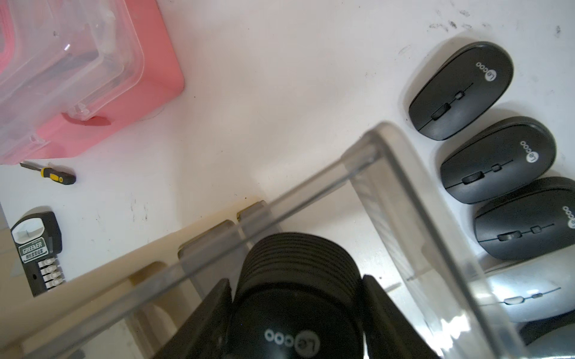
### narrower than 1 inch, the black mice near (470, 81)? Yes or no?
No.

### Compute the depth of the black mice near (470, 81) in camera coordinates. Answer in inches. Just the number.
7.4

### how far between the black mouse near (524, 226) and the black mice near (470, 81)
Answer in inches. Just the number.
5.4

